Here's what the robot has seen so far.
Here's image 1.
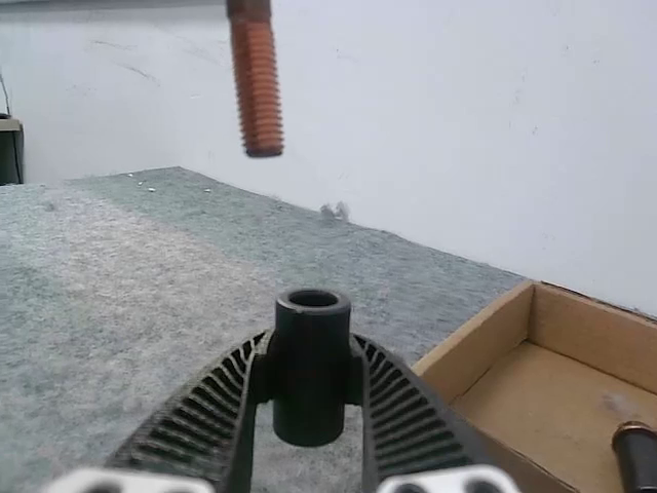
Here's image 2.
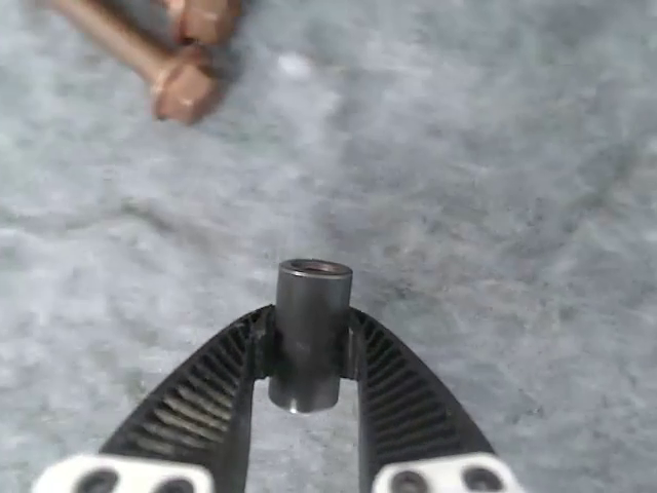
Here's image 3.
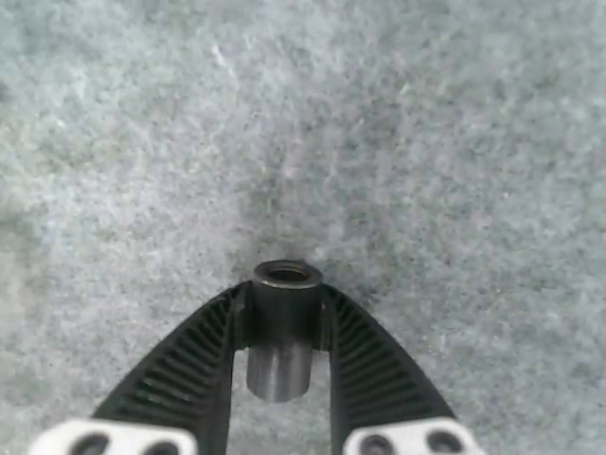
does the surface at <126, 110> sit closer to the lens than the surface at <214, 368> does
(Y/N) N.
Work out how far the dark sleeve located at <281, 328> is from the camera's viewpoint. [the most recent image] It's about 10.8 centimeters away.
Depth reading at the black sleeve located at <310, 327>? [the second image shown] Around 11.0 centimeters.
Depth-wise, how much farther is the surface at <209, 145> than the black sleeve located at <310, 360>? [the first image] Looks like 49.8 centimeters.
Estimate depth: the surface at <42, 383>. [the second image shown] It's about 14.6 centimeters away.
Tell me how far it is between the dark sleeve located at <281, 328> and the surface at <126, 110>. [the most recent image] About 7.2 centimeters, straight-line.
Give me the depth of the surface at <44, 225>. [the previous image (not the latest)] About 13.4 centimeters from the camera.
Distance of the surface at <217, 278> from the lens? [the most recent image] It's 12.5 centimeters away.
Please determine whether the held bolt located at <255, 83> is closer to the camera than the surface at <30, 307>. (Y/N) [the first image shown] Y.
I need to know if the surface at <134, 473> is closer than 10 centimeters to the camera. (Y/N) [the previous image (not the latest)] Y.
